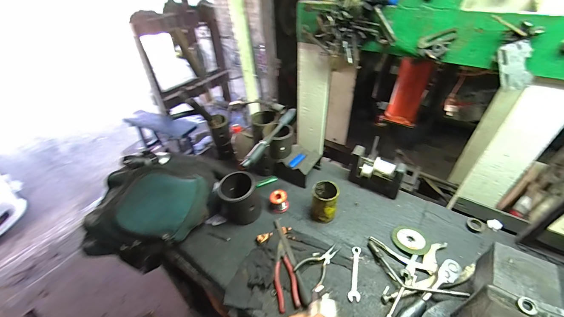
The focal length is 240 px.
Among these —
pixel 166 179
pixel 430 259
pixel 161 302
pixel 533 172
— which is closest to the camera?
pixel 430 259

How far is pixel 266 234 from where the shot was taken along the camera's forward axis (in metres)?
0.717

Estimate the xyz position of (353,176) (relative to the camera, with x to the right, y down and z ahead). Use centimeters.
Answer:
(24.9, 6.1, 83.6)

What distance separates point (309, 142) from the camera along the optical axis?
111.1 cm

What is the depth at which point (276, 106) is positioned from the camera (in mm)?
801

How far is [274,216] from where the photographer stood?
2.548 ft

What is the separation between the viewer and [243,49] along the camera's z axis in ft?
2.640

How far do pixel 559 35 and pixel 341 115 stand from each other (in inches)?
33.72

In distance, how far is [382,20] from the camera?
2.172ft

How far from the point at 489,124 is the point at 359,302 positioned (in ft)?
2.806

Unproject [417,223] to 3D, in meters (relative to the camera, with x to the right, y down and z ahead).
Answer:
(0.416, 0.201, 0.741)

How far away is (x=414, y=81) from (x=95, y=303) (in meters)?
1.987

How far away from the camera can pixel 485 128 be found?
0.949m

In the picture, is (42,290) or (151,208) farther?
(42,290)

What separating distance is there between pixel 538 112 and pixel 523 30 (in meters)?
0.219

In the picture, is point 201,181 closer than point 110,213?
No

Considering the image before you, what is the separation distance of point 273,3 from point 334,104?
1228mm

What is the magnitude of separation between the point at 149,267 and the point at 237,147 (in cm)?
53.0

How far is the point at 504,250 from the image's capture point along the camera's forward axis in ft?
1.651

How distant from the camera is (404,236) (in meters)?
0.698

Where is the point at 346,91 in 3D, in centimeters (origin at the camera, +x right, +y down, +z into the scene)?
(32.5, -34.2, 122.1)

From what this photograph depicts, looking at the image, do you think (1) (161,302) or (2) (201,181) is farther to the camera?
(1) (161,302)

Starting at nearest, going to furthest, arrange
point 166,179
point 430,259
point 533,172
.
1. point 430,259
2. point 166,179
3. point 533,172
